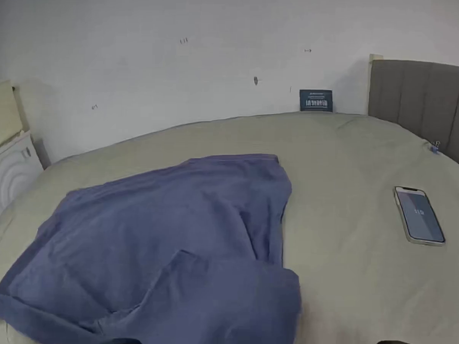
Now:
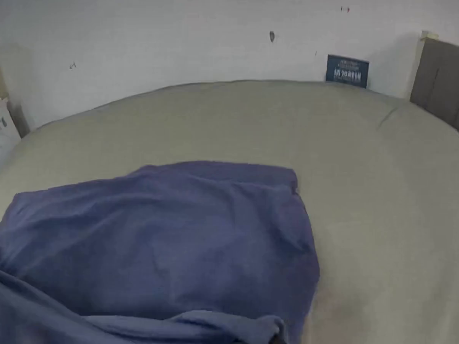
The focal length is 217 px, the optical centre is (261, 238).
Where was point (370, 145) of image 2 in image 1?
[325, 141]
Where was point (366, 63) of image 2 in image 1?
[330, 91]
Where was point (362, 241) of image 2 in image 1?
[316, 177]
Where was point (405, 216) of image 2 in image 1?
[344, 167]
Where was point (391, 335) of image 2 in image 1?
[337, 207]
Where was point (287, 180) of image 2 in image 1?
[271, 157]
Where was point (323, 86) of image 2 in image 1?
[298, 113]
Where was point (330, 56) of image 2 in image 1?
[301, 91]
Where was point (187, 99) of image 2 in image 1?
[198, 131]
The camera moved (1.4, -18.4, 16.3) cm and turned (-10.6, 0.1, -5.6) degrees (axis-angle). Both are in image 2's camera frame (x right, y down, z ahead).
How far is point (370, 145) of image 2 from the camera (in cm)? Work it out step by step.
Same point in image 1: (325, 141)
Lens distortion: too large to triangulate
Depth ≈ 33.7 cm
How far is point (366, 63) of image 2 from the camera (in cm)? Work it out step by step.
Same point in image 1: (330, 91)
Lens distortion: too large to triangulate
Depth ≈ 61.9 cm
